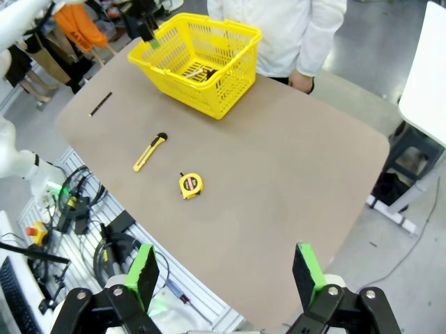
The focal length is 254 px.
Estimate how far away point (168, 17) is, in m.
2.80
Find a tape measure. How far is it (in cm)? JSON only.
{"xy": [189, 184], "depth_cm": 64.6}
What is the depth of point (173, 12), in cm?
287.1
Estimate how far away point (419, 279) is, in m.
1.14
